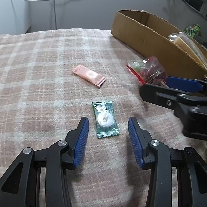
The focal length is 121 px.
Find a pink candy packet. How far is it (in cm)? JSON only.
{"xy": [89, 76], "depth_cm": 16.4}
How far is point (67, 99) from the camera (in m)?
0.137
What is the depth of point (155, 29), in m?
0.323
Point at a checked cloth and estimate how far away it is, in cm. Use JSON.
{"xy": [22, 80], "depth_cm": 13.7}
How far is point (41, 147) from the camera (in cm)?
9.4
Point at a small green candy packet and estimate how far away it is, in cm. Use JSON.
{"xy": [106, 119], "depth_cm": 12.8}
